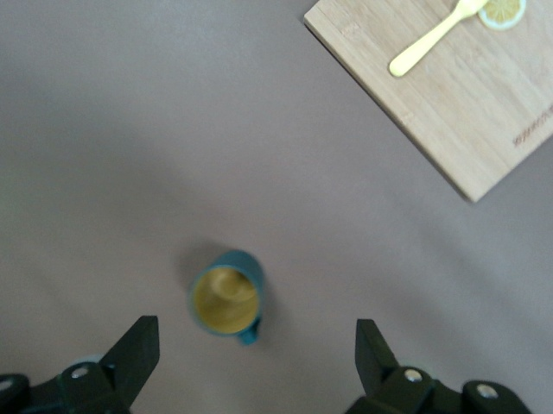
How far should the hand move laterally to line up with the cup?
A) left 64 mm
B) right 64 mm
A)
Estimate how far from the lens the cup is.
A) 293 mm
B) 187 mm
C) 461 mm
C)
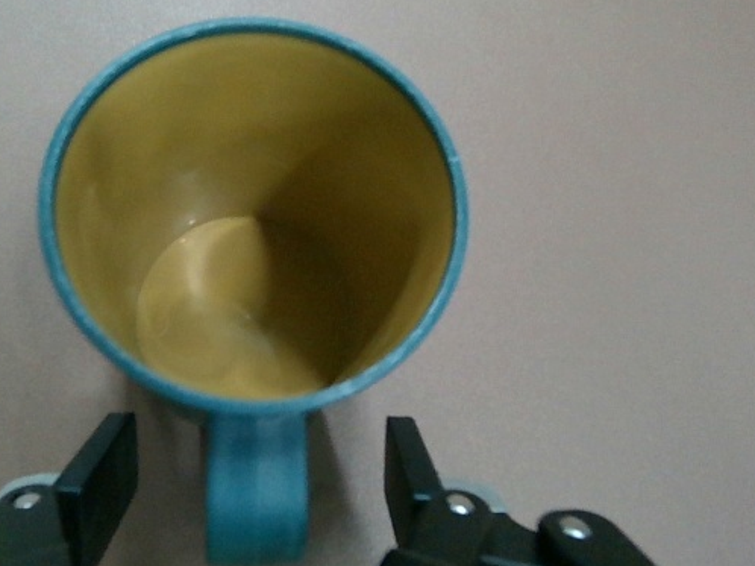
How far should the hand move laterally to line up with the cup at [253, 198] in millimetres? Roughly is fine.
Left 4 mm.
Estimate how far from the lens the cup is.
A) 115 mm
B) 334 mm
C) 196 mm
C)
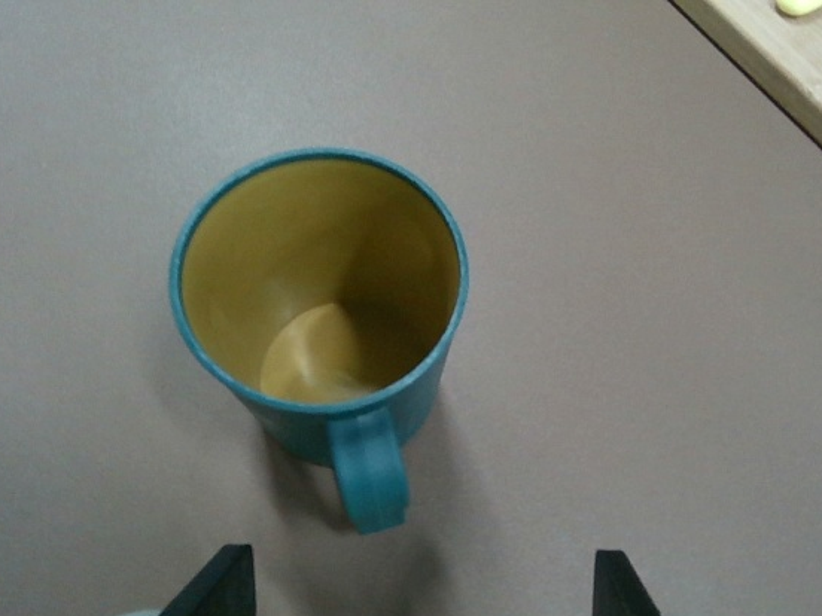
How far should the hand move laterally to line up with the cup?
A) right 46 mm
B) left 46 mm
B)
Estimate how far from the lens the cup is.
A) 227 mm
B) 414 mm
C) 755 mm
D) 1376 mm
A)
